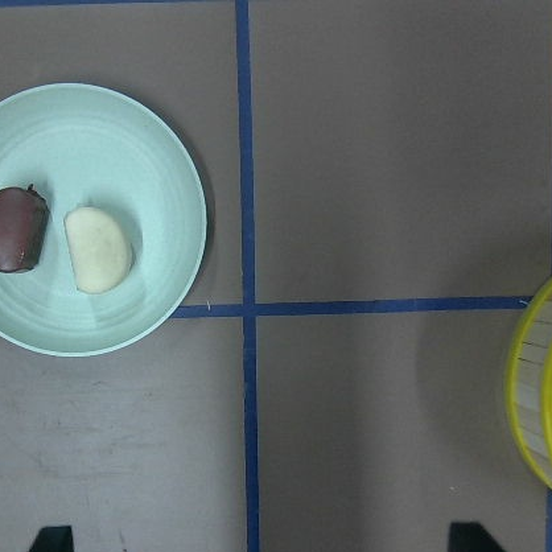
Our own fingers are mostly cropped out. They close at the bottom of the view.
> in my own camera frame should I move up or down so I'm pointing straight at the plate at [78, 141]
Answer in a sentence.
Camera frame says up.
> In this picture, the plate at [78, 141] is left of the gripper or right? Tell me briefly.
Left!
